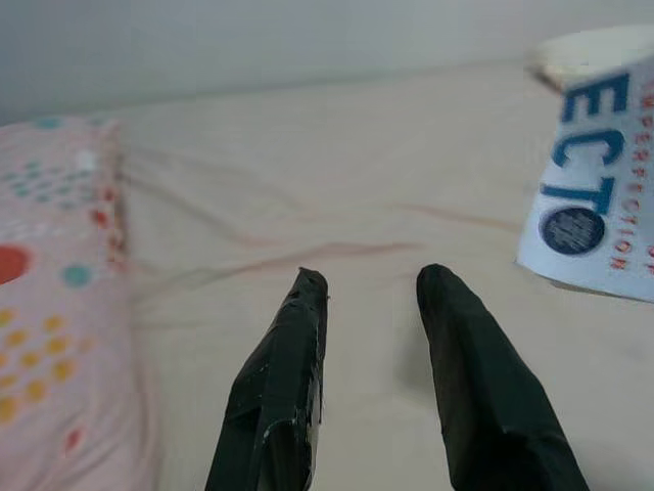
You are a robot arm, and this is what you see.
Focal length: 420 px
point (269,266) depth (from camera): 54.0 cm.
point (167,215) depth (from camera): 62.3 cm.
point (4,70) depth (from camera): 84.6 cm.
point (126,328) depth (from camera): 40.3 cm.
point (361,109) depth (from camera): 83.6 cm.
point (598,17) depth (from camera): 92.0 cm.
